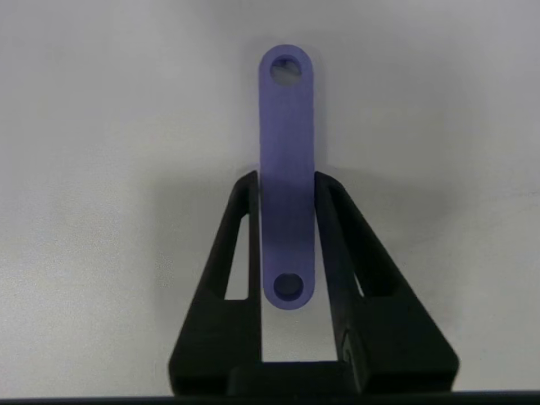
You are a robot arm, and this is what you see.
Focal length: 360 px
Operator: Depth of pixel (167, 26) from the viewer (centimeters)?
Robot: 12.6 cm.
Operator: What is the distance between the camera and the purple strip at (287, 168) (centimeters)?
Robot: 11.7 cm.
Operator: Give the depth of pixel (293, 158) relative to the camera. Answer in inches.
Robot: 4.6 in.
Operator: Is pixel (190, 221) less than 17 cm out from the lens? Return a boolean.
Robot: True
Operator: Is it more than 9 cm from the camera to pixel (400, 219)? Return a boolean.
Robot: True
